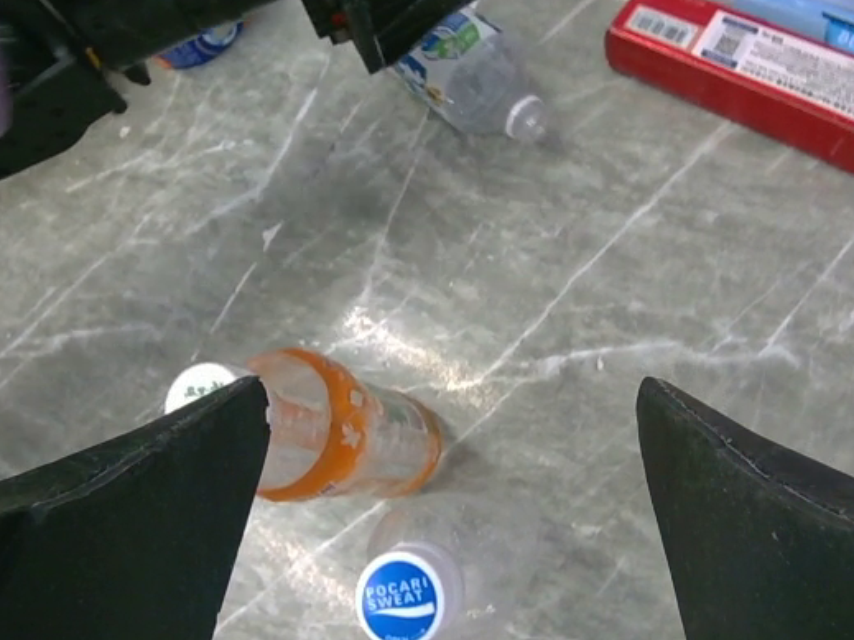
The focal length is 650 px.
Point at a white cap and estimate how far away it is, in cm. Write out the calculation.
Pixel: (412, 588)
Opposite edges: (367, 635), (448, 554)
Size in the image = sqrt((448 - 367)^2 + (635 - 554)^2) = 115 px
Physical size: about 3.4 cm
Distance = focal length * physical size / size in the image = 650 * 3.4 / 115 = 19.2 cm
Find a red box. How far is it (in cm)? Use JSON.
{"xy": [828, 102], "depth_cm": 38.9}
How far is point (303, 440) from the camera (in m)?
0.242
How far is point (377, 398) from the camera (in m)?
0.316
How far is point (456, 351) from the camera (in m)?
0.437
